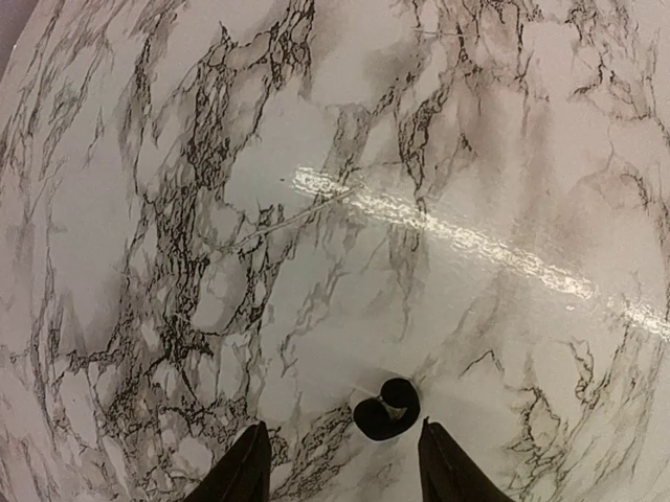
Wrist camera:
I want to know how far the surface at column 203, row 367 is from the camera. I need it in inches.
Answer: 6.0
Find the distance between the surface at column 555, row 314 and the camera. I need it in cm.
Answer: 12.3
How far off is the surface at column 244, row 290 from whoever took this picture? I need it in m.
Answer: 0.148
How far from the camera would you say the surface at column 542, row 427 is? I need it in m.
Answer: 0.123
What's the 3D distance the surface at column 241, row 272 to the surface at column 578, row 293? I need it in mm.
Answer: 142
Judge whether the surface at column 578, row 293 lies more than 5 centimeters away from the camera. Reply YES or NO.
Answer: YES
